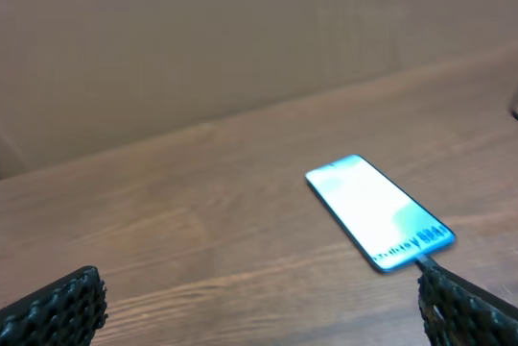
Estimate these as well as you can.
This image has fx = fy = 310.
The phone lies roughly 220 millimetres from the fingertips.
